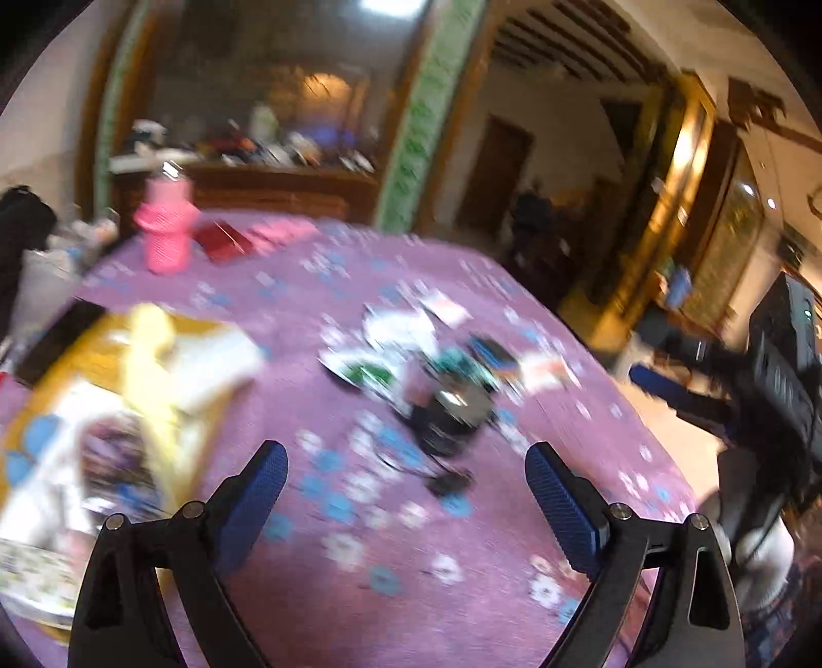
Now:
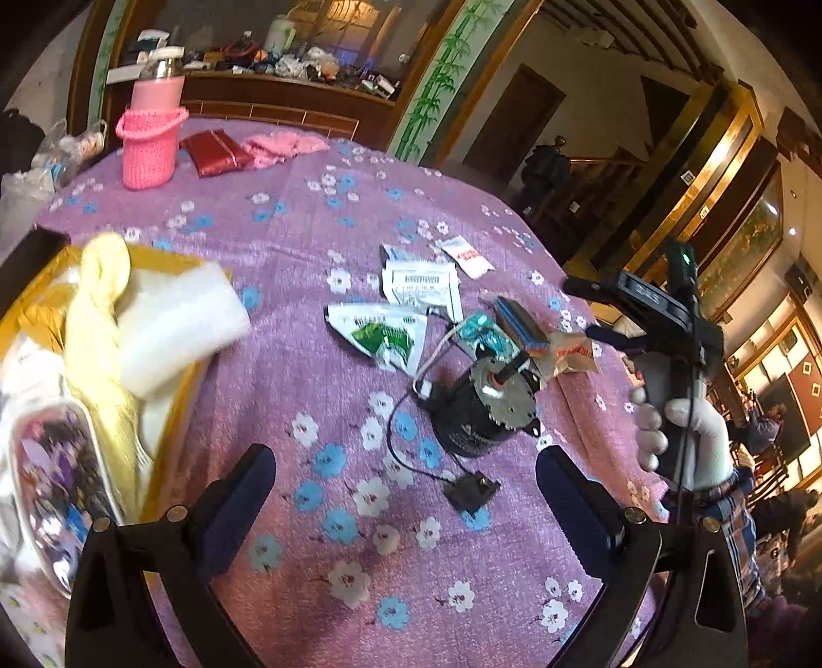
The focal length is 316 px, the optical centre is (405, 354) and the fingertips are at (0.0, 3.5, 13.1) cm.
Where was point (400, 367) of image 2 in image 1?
[385, 396]
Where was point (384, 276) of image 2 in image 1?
[369, 330]
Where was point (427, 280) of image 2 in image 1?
[406, 330]
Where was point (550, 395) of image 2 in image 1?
[526, 407]
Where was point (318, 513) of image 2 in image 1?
[320, 499]
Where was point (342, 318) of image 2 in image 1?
[335, 362]
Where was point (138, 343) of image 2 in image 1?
[182, 381]
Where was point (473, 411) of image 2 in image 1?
[440, 416]
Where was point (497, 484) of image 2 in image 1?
[474, 478]
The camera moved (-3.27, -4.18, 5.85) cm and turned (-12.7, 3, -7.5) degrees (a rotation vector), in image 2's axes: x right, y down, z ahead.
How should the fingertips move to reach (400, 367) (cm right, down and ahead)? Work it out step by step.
Match in image 1: (385, 396)
Lens distortion: small
Without the rotation = (385, 396) rotated by (12.7, -3, 7.5) degrees = (368, 322)
Shift in y = 322 - 367 = -45 px
Pixels from centre = 322 - 354 = -32 px
Depth = (focal length × move down - pixels from centre × move ahead) / shift = (316 × (-4.18) - (-32) × 5.85) / (-45) = (-1320.88 - (-187.2)) / (-45) = -1133.68 / (-45) = 25.2 cm
Right of the camera = (x - centre x) × depth / focal length = (400 - 405) × 25.2 / 316 = -0.4 cm
Down from the camera = (y - centre y) × depth / focal length = (367 - 354) × 25.2 / 316 = 1.0 cm
From the fingertips = (right, down, depth) - fingertips = (-0.4, 1.0, 25.2) - (0.0, 3.5, 13.1) = (-0.4, -2.5, 12.1) cm
Between the fingers? no
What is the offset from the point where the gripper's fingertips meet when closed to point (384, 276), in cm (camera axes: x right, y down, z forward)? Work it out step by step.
Match in image 1: (369, 330)
Lens distortion: small
Without the rotation = (369, 330) rotated by (12.7, -3, 7.5) degrees = (358, 251)
Shift in x = 358 - 384 = -26 px
Pixels from centre = 358 - 405 = -47 px
Depth = (focal length × move right - pixels from centre × move ahead) / shift = (316 × (-3.27) - (-47) × 5.85) / (-26) = (-1033.32 - (-274.95)) / (-26) = -758.37 / (-26) = 29.2 cm
Right of the camera ≈ -2.0 cm
Down from the camera ≈ -7.4 cm
From the fingertips = (right, down, depth) - fingertips = (-2.0, -7.4, 29.2) - (0.0, 3.5, 13.1) = (-2.0, -10.9, 16.1) cm
Between the fingers? no
